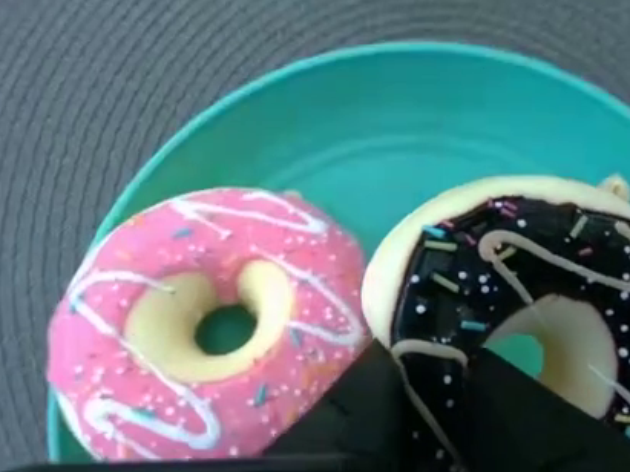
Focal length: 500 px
From the camera's view, the hand is located, with respect to the chocolate-iced donut @ (529, 255), on the left.
As viewed by the camera, the plate @ (379, 123) sits, relative to the gripper fingers, on the left.
Left/right direction to push the plate @ (379, 123) to the pink donut @ (229, 245): left.
toward the plate @ (379, 123), the camera-relative depth direction for the chocolate-iced donut @ (529, 255): farther
